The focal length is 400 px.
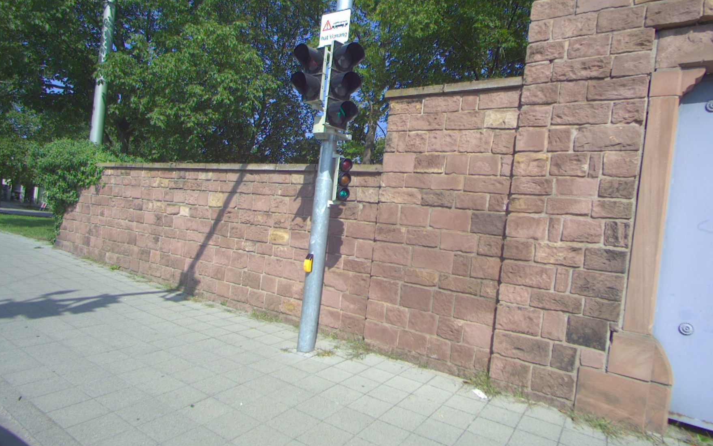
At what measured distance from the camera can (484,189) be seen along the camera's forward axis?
4.04 metres

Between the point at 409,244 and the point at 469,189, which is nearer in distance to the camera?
the point at 469,189

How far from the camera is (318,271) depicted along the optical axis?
432 centimetres

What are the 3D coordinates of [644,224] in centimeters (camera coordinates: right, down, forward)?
(241, 2, 329)

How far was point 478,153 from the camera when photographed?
4112mm

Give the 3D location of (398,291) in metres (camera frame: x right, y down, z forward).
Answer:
(0.47, 0.75, 4.50)

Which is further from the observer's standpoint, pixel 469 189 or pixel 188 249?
pixel 188 249

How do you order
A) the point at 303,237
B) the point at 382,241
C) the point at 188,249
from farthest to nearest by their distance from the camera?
the point at 188,249 → the point at 303,237 → the point at 382,241

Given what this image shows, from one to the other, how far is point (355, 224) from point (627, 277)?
2846mm

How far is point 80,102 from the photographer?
14628 mm

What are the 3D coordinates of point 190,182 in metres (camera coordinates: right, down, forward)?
(-2.82, -0.66, 6.87)

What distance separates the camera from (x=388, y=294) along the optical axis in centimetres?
454

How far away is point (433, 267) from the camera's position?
14.1ft

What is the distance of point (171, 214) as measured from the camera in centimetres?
713

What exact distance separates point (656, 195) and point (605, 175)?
414mm

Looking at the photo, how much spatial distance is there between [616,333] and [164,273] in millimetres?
6759

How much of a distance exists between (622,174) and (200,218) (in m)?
5.88

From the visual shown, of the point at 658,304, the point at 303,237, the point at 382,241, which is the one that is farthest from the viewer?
the point at 303,237

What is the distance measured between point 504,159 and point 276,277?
3.37 metres

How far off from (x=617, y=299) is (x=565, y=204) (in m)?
0.87

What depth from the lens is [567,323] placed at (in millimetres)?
3495

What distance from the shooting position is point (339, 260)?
16.5ft

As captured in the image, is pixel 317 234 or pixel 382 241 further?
pixel 382 241
